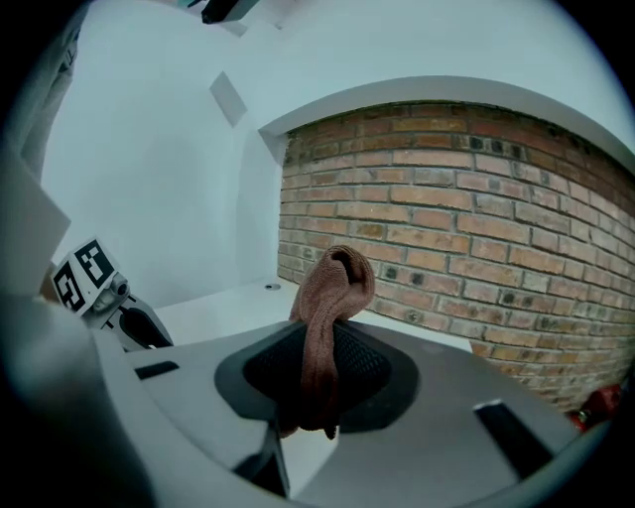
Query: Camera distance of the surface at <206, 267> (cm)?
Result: About 47.3 centimetres from the camera.
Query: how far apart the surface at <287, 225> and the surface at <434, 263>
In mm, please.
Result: It comes to 576 millimetres.
